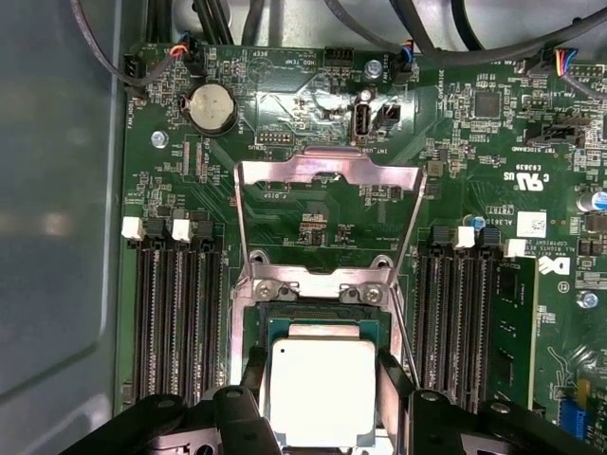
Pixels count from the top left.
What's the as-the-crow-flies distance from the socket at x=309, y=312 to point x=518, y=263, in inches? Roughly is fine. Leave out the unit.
3
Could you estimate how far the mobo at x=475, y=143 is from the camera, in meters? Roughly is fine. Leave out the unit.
0.17
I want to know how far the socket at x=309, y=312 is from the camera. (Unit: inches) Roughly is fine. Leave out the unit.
6
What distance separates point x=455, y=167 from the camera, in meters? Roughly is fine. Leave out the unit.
0.17
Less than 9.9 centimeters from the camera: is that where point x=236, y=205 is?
No
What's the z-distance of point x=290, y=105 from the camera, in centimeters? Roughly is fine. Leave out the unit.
17
